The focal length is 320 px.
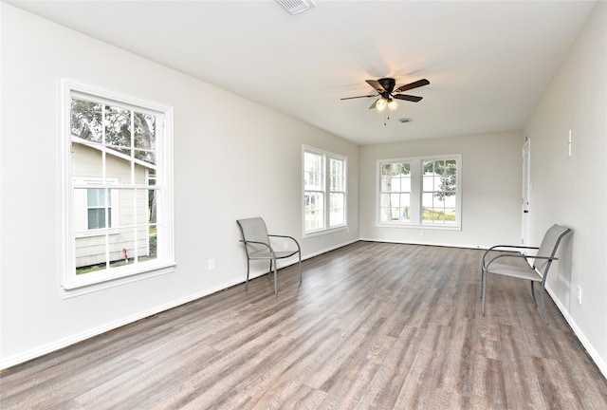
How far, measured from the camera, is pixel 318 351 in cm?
239

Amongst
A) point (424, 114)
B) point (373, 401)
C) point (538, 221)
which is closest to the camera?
point (373, 401)

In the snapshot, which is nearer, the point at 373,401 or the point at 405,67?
the point at 373,401

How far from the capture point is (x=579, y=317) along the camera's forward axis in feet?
8.46

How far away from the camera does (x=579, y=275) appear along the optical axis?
103 inches

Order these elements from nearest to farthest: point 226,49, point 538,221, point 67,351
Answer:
1. point 67,351
2. point 226,49
3. point 538,221

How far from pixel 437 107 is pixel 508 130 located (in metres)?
2.75

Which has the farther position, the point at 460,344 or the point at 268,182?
the point at 268,182

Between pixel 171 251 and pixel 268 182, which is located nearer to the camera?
pixel 171 251

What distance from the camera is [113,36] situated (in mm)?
2676

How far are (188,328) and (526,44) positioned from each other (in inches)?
155

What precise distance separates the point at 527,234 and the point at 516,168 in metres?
1.80

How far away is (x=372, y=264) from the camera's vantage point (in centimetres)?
542

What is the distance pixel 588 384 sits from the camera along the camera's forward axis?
76.7 inches

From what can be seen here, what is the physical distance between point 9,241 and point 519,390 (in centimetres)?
349

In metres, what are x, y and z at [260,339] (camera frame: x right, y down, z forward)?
(-0.36, 1.11, 2.61)

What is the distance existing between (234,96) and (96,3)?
200 cm

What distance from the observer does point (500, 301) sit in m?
3.51

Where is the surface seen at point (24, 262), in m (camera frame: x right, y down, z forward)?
(-2.03, 0.42, 2.29)

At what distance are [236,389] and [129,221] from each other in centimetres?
197

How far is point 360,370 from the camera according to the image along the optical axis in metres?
2.13

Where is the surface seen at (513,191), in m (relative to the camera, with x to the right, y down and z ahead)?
(4.37, -0.29, 6.57)

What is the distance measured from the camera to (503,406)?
69.1 inches
